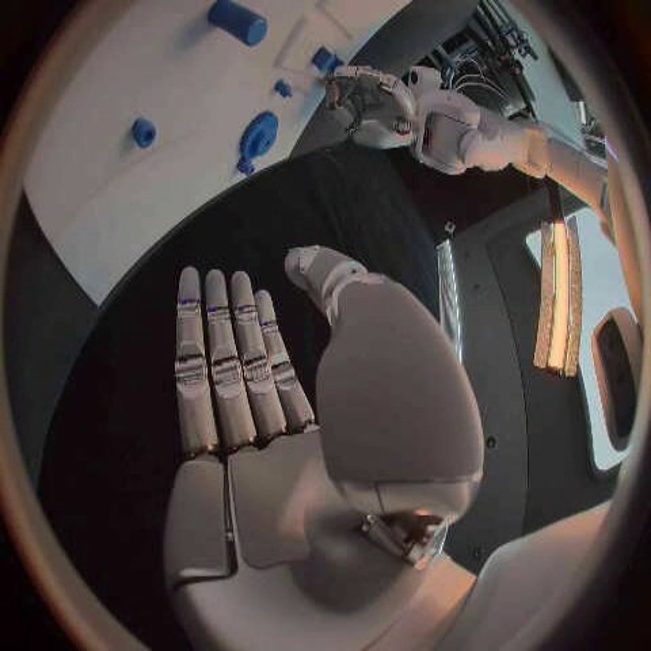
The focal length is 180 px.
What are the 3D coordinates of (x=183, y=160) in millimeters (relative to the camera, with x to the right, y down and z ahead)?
(-130, -123, 117)

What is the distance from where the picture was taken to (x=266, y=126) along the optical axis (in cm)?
17.2

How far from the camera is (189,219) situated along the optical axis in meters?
0.190

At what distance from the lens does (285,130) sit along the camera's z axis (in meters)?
0.235

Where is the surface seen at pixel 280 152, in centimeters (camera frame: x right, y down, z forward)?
(-7.9, -26.0, 28.6)

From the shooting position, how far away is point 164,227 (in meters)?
0.156

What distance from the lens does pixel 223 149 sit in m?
0.155

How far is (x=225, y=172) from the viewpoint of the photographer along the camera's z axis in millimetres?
194

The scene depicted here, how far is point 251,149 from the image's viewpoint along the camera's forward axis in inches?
7.35

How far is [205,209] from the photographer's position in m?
0.207

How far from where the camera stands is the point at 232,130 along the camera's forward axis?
143 mm
